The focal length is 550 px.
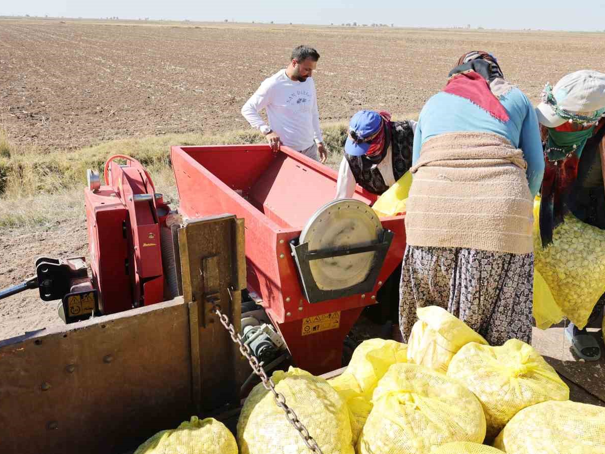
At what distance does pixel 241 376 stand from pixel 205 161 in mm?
2919

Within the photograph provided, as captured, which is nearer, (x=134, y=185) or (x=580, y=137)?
(x=580, y=137)

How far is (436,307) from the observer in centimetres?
237

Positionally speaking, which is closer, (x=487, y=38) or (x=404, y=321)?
(x=404, y=321)

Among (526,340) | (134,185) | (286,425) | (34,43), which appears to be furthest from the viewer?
(34,43)

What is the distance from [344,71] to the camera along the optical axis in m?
32.3

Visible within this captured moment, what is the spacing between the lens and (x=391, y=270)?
3.00 metres

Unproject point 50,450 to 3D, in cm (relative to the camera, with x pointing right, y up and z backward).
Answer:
(-88, -79, -197)

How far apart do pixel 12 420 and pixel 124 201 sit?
1.47m

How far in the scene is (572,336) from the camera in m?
3.34

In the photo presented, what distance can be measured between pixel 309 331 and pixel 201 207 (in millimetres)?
1537

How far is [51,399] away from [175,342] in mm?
448

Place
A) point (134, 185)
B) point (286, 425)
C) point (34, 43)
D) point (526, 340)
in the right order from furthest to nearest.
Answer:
point (34, 43), point (134, 185), point (526, 340), point (286, 425)

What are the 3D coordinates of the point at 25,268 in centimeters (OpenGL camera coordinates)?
(-246, -37, -500)

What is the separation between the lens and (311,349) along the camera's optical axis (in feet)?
9.96

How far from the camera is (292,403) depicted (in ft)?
6.07

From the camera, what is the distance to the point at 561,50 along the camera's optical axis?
5291cm

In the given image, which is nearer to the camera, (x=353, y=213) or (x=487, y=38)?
(x=353, y=213)

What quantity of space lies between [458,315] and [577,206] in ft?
3.65

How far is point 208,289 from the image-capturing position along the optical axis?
2.13 metres

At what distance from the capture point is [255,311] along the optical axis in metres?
3.33

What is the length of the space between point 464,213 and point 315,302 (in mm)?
872

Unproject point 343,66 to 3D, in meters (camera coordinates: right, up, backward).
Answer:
(2.69, 10.30, -35.03)
